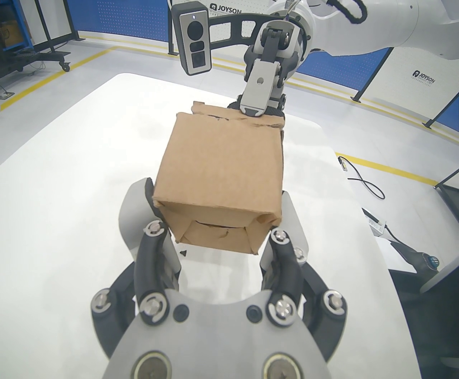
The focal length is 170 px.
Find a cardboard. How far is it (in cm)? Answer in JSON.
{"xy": [217, 195], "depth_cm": 9.5}
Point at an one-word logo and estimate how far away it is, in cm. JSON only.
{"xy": [219, 8], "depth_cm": 201.9}
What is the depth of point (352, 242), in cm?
26.2
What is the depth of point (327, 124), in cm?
190.4
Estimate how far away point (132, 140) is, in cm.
30.2
